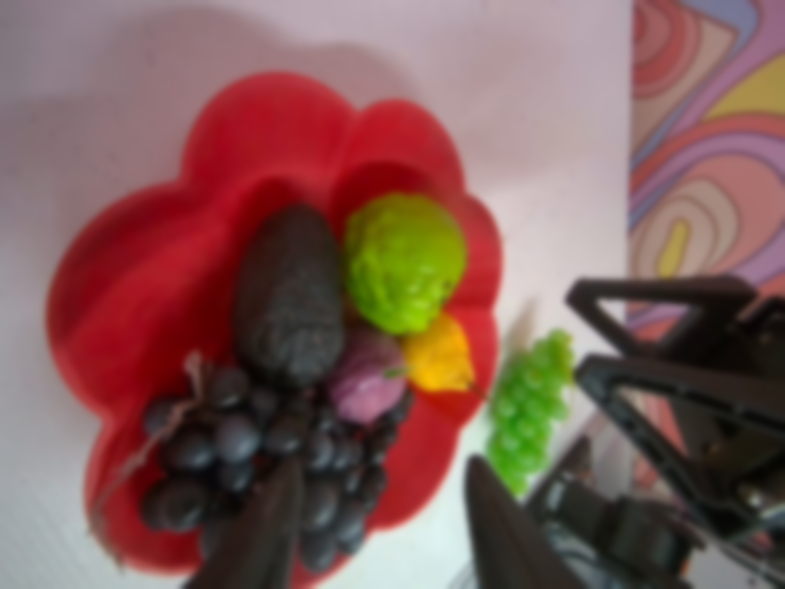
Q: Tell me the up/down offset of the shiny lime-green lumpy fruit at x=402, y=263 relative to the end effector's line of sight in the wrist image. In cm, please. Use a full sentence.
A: Seen from the wrist camera, the shiny lime-green lumpy fruit at x=402, y=263 sits off the gripper axis vertically, at 2.2 centimeters up.
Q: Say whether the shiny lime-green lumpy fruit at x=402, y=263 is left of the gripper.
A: no
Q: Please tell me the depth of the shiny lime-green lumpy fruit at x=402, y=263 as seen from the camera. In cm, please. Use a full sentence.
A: Relative to the camera, the shiny lime-green lumpy fruit at x=402, y=263 sits at a depth of 17.2 centimeters.
